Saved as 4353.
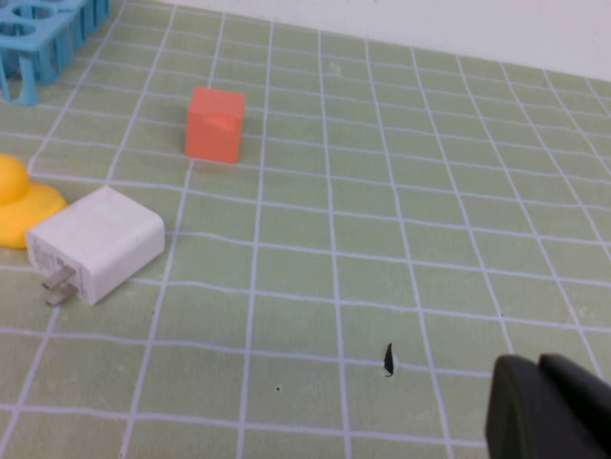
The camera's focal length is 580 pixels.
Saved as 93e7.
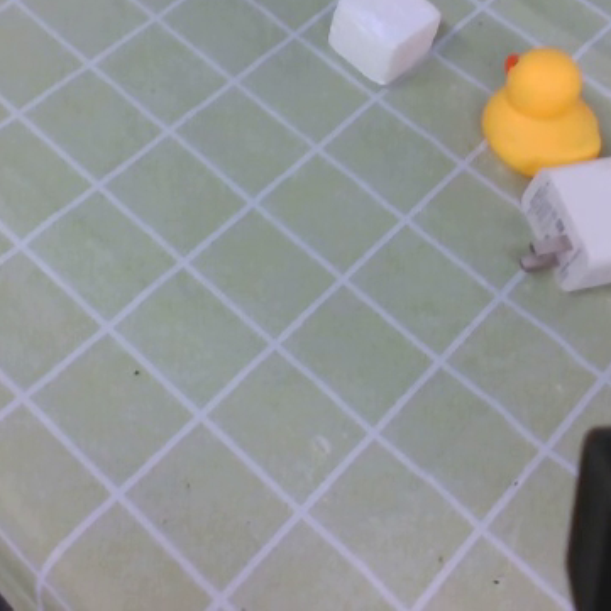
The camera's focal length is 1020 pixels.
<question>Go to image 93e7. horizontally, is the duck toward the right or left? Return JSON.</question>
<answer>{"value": "right"}</answer>
